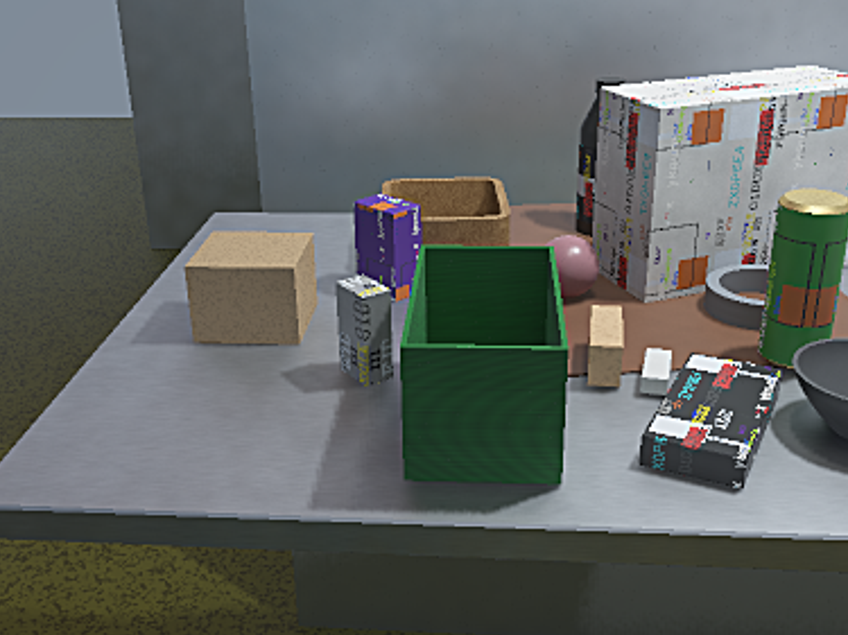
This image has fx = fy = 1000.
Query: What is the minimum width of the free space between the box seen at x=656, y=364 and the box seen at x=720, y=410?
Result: 6 millimeters
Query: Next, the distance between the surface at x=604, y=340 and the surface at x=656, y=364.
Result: 46 millimeters
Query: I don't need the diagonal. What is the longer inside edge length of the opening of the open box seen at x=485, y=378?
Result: 174 millimeters
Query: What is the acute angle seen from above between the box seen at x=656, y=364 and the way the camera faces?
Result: 16°
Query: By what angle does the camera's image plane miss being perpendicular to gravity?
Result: 66°
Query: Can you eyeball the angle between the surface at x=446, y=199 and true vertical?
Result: 0°
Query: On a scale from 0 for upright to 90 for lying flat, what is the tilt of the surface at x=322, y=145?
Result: 0°
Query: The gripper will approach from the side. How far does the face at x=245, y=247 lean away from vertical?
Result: 90°
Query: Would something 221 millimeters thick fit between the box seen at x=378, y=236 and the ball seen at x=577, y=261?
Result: no
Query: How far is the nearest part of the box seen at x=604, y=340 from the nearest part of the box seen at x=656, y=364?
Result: 15 millimeters
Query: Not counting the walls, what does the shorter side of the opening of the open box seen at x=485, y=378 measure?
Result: 96 millimeters
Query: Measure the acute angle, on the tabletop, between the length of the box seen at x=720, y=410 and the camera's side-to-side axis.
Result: 63°
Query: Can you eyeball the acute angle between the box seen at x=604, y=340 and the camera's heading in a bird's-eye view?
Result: 10°
